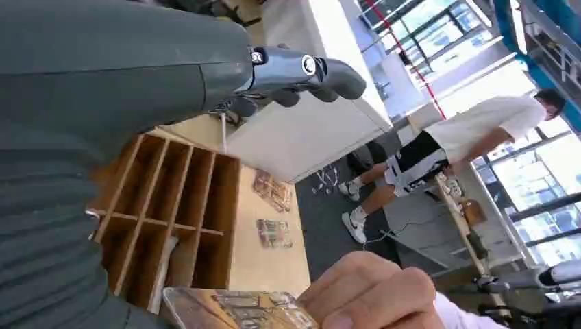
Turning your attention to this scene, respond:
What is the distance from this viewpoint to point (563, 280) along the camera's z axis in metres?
1.492

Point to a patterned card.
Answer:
(233, 310)

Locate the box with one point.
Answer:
[171,199]
